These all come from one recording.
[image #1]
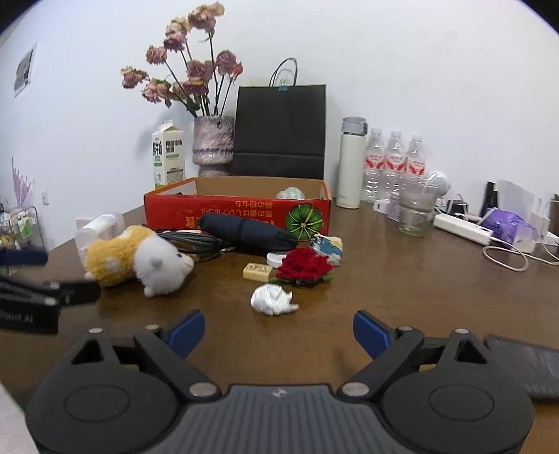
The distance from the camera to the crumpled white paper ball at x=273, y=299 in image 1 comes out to 0.238 m.
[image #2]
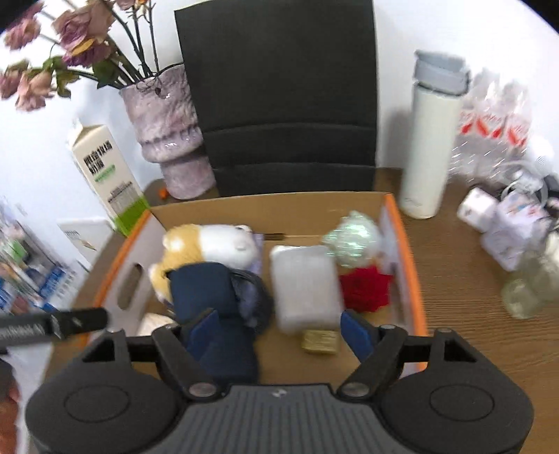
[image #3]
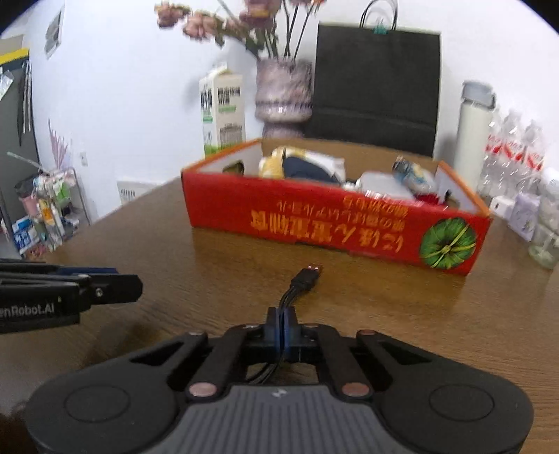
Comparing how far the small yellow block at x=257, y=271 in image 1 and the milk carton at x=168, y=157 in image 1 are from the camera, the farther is the milk carton.
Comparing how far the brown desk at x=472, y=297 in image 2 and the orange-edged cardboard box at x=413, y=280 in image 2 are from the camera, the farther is the brown desk.
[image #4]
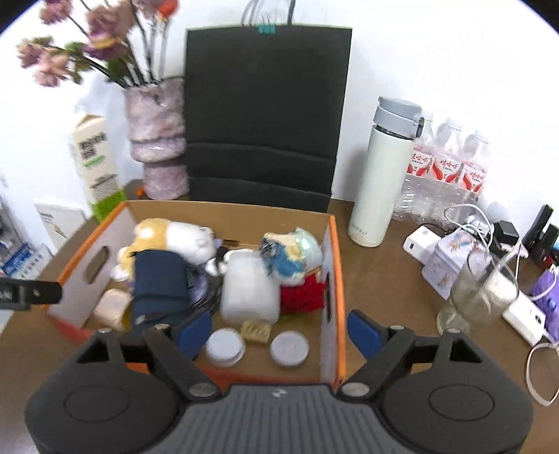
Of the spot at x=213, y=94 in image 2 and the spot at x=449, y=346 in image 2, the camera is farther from the spot at x=213, y=94 in image 2.
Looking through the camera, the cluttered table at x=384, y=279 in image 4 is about 0.363 m away.
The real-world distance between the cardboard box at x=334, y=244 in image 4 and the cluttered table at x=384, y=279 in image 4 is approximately 0.121 m.
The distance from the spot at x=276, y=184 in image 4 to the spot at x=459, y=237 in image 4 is 0.317 m.
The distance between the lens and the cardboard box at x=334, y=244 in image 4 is 0.302 m.
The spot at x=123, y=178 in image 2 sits 0.369 m from the camera.
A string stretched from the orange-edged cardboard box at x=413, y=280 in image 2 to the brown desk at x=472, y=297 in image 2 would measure 0.131 m.
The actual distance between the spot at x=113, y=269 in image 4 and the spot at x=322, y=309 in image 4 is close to 0.306 m.
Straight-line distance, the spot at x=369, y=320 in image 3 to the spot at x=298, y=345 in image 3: 0.111 m.
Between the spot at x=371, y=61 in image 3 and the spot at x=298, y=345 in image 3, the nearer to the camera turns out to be the spot at x=298, y=345 in image 3.
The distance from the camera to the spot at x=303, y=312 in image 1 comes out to 0.250 m.
